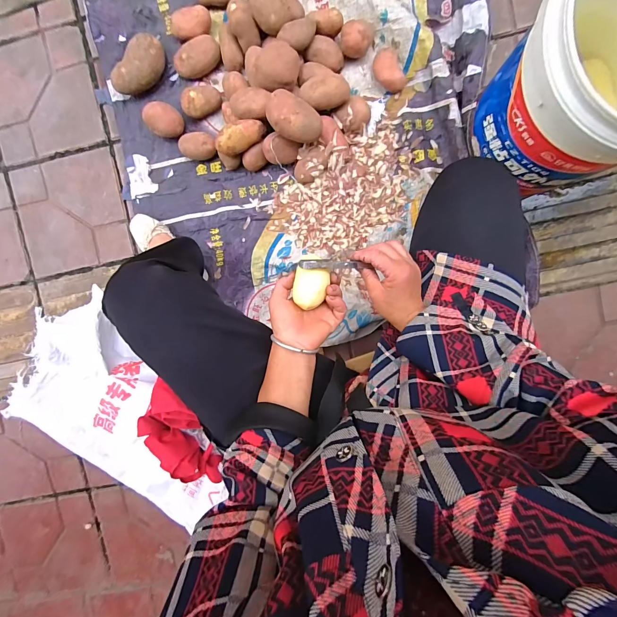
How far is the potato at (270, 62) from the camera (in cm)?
68.9
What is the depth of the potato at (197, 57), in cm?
75.2
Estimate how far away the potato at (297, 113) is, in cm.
68.3
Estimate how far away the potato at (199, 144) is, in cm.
77.6
